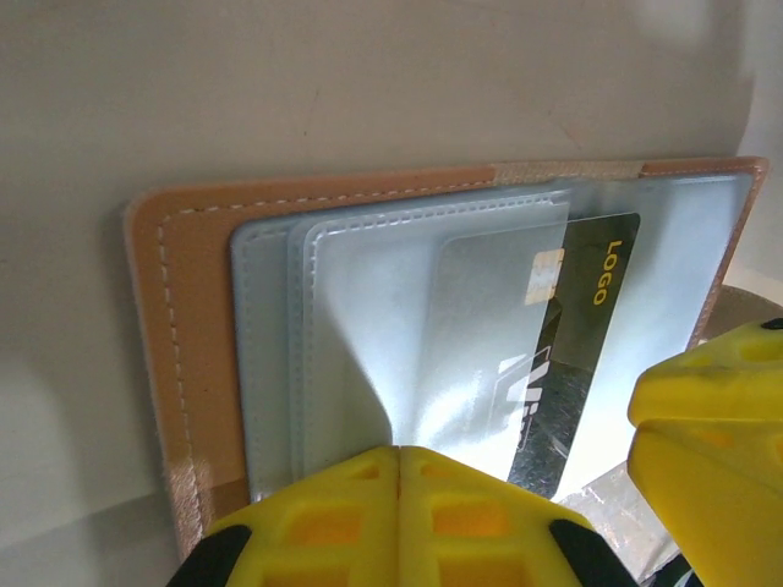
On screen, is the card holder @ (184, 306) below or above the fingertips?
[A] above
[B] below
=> [A]
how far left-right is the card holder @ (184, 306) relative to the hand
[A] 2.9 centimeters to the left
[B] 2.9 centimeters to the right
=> [A]
